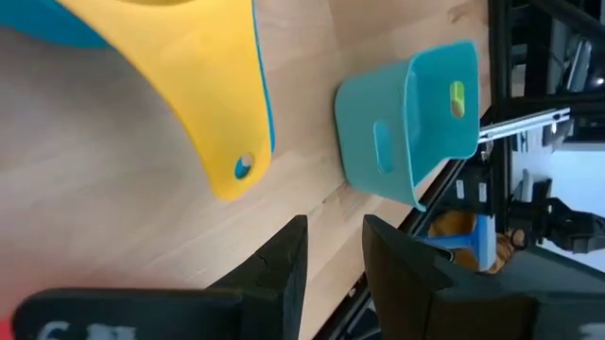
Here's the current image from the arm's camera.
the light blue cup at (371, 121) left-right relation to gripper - right
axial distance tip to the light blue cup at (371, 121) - 4 inches
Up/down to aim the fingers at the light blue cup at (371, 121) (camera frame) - up
